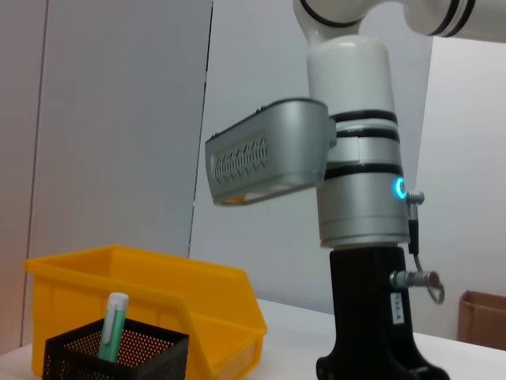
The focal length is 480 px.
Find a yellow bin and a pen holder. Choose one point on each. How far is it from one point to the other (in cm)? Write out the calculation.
Yellow bin: pixel (204, 301), depth ≈ 55.3 cm
Pen holder: pixel (73, 362), depth ≈ 31.1 cm
Gap in the image plane ≈ 6.4 cm
Depth gap = 55.3 − 31.1 = 24.2 cm
Distance = √(gap in the image plane² + depth gap²) = √(6.4² + 24.2²) = 25.0 cm
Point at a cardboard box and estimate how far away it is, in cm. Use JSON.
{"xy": [482, 312], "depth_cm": 230.4}
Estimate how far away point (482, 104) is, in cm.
245.2
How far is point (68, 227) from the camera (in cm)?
62.2
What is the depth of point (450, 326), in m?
2.555
